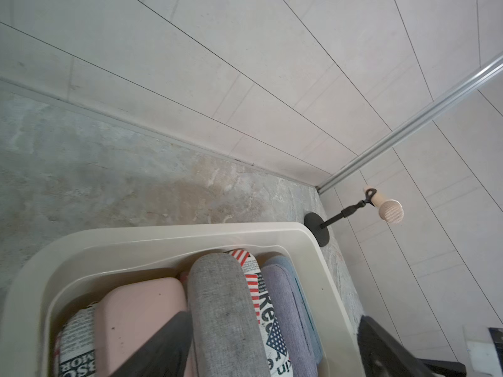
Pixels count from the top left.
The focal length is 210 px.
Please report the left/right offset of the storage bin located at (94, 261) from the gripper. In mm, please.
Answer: left 134 millimeters
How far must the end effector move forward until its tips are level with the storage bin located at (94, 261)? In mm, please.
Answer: 55 millimeters
